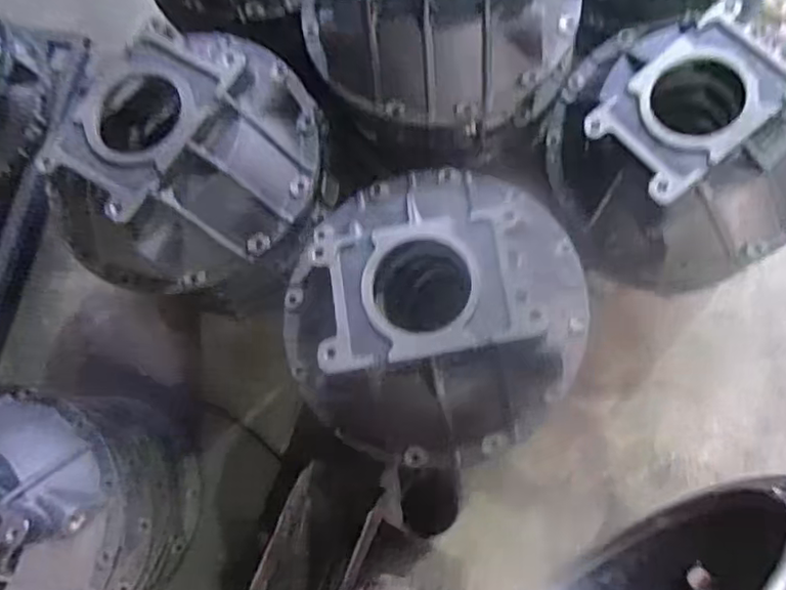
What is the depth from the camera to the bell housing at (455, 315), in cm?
78.3
